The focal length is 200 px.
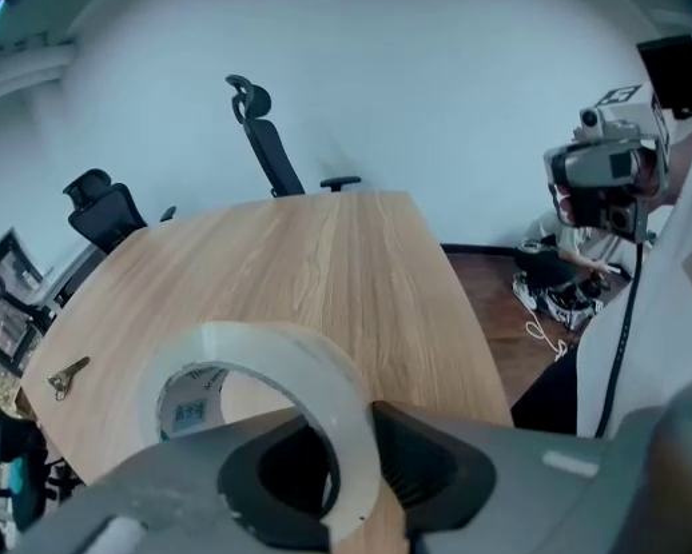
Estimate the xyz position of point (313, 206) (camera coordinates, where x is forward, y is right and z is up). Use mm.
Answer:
(559, -92, 202)

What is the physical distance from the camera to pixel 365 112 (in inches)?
39.66

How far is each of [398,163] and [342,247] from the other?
1.112 meters

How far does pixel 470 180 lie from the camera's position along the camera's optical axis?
3.989 feet

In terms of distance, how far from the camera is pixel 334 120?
3.422 feet

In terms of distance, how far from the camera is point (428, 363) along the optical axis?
19.4cm

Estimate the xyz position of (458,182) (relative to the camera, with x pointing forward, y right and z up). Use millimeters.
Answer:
(1236, 768, 665)

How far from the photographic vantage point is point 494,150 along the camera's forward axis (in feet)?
3.473

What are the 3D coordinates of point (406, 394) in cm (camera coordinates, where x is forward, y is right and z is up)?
(17.1, 5.9, -11.3)

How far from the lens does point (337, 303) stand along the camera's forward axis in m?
0.271

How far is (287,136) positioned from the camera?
109.8 cm

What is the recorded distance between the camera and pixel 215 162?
116.2 centimetres

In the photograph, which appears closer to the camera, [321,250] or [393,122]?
[321,250]

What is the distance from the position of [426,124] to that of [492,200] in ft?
2.405

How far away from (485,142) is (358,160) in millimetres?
838

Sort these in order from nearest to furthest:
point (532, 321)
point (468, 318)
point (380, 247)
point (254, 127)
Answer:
point (468, 318)
point (380, 247)
point (254, 127)
point (532, 321)

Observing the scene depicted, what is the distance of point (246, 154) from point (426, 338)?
1.481 meters

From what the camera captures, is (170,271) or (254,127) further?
(254,127)

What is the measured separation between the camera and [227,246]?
0.428 meters

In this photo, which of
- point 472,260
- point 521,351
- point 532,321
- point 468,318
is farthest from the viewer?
point 472,260

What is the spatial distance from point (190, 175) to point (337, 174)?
107.2cm

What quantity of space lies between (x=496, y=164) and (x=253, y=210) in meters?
1.521

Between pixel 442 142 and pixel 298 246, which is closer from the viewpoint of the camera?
pixel 298 246
